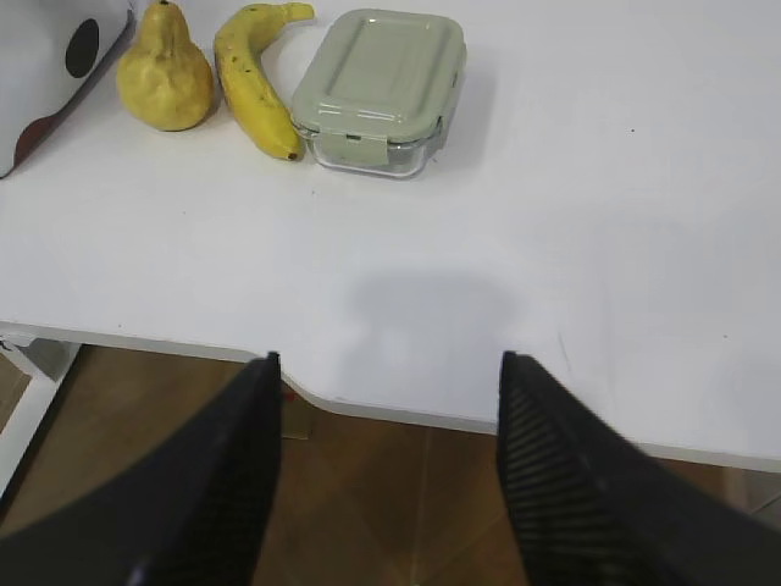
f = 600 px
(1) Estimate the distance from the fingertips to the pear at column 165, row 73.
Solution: I'd put it at 38.9 centimetres.
